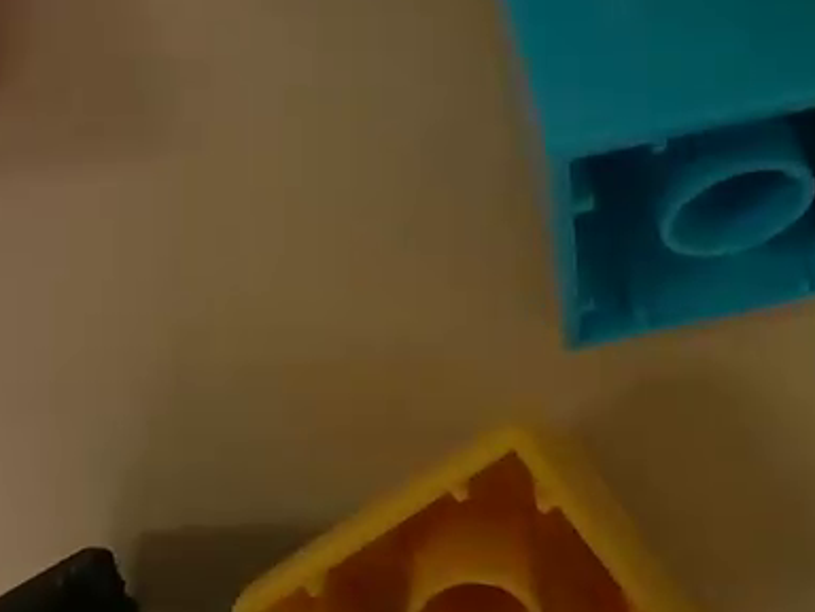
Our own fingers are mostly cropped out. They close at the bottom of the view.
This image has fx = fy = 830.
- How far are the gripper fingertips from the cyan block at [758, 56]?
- approx. 0.066 meters
